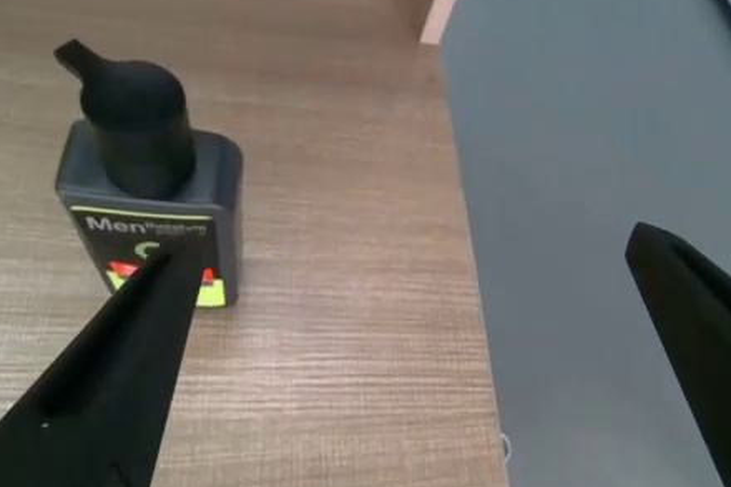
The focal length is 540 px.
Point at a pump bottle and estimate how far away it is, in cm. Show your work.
Pixel: (148, 185)
Edge pixels: (57, 173), (241, 173)
Apparent span = 241 − 57 = 184 px
Physical span ≈ 6.2 cm
Depth = focal length × physical span ÷ apparent span = 540 × 6.2 ÷ 184 = 18.2 cm
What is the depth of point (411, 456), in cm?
27.2
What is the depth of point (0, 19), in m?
0.335
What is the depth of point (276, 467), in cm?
25.8
